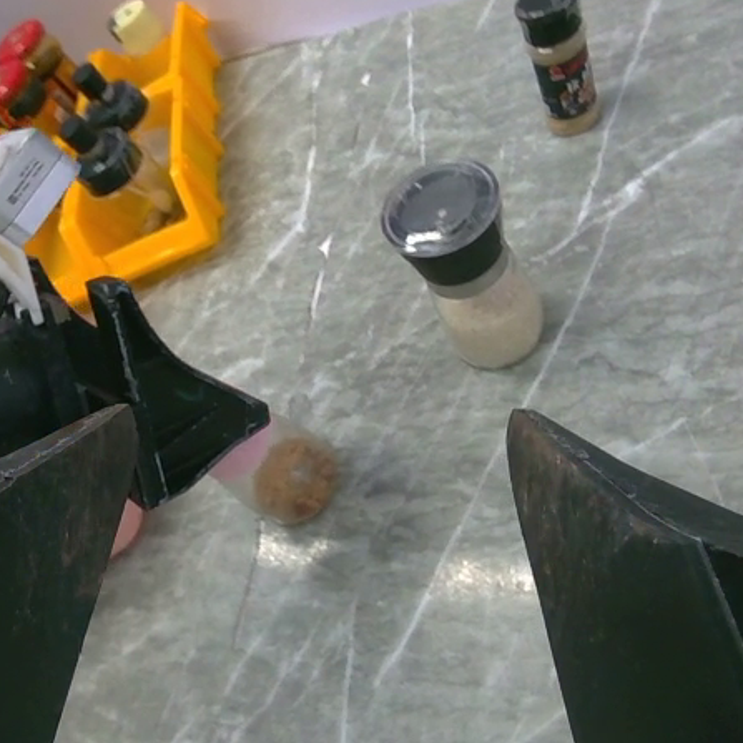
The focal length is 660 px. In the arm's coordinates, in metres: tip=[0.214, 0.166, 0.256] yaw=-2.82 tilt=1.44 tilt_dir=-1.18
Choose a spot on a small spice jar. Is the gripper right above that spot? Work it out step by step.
Small spice jar: at (547, 7)
Going straight down, the gripper lands at: (540, 604)
Gap right in the picture ≈ 0.075 m
Gap up in the picture ≈ 0.331 m
Picture right, in the arm's axes = (cos(yaw), sin(yaw)) = (cos(-2.82), sin(-2.82)) = (-0.949, -0.316)
Picture up, in the arm's axes = (-sin(yaw), cos(yaw)) = (0.316, -0.949)
Move = gap right × picture right + gap up × picture up = 0.075 × (-0.949, -0.316) + 0.331 × (0.316, -0.949) = (0.033, -0.338) m
Target = tip + move = (0.214, 0.166) + (0.033, -0.338) = (0.247, -0.172) m
Length of the move = √(0.033² + (-0.338)²) = 0.340 m
Lined up (within 0.02 m)? 0.340 ≥ 0.02, so no
